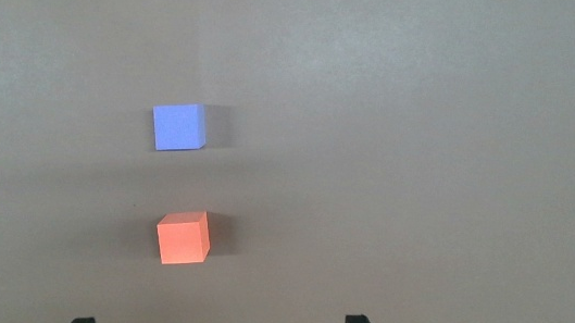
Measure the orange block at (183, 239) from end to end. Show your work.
Physical size ≈ 7.7 cm
Opposite edges: (182, 212), (185, 263)
Apparent size = √((185 − 182)² + (263 − 212)²) = 51 px
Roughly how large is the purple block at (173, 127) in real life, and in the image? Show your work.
Physical size ≈ 6.9 cm
Opposite edges: (154, 129), (204, 126)
Apparent size = √((204 − 154)² + (129 − 126)²) = 50 px
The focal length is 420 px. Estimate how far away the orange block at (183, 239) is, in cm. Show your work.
Distance from the camera = focal length × physical size / apparent size = 420 × 7.7 / 51 = 63.4 cm
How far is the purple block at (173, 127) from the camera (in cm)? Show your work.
Distance from the camera = focal length × physical size / apparent size = 420 × 6.9 / 50 = 58.0 cm
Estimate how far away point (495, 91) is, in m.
0.594
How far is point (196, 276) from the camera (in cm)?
68.0
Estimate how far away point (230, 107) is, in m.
0.625
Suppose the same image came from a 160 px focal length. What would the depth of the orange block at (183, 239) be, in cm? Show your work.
Distance from the camera = focal length × physical size / apparent size = 160 × 7.7 / 51 = 24.2 cm
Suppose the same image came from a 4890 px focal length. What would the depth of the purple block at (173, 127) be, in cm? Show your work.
Distance from the camera = focal length × physical size / apparent size = 4890 × 6.9 / 50 = 674.8 cm
